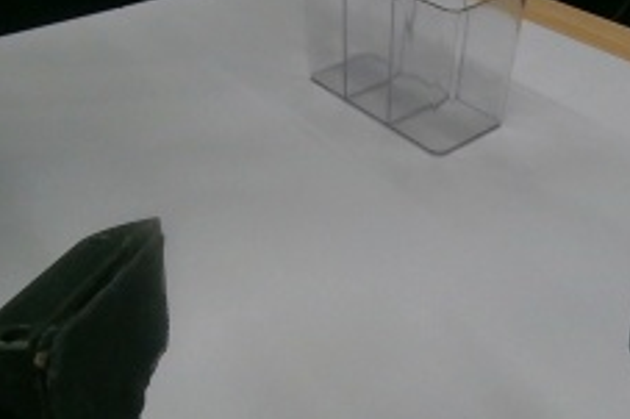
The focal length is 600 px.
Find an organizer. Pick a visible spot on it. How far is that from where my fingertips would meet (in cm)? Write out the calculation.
Where the fingertips would meet: pixel (387, 273), depth ≈ 11.2 cm
Organizer: pixel (420, 26), depth ≈ 31.0 cm
Forward = object depth - fingertip depth = 31.0 - 11.2 = 19.8 cm
Right of the fingertips ≈ 3.3 cm
Down from the fingertips ≈ -11.3 cm
Distance = √(forward² + right² + down²) = √(19.8² + 3.3² + (-11.3)²) = 23.0 cm
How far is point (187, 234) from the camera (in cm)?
30.1
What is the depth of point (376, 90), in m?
0.361
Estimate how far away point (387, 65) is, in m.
0.344
